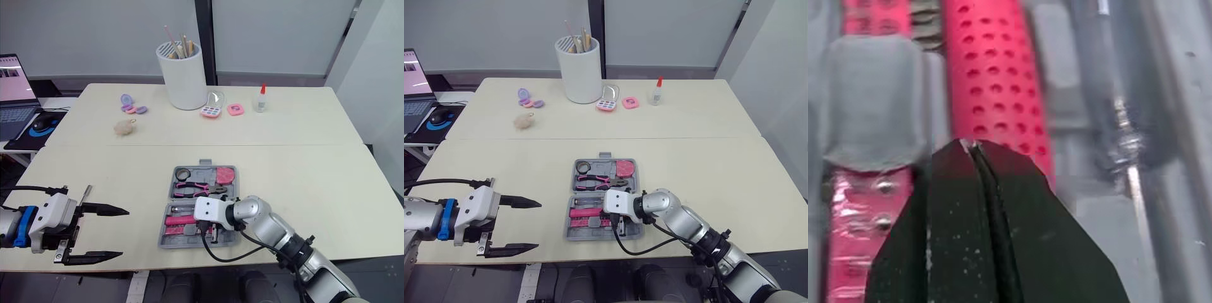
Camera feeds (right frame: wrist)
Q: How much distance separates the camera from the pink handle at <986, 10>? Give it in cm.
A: Estimated at 12.3cm.
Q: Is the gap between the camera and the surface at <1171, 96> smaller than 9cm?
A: nope
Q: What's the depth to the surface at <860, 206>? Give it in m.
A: Approximately 0.102m.
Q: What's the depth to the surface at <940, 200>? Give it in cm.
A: I'd say 7.1cm.
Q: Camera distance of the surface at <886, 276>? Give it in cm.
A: Close to 6.2cm.
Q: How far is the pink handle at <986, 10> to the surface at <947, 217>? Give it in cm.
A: About 7.0cm.
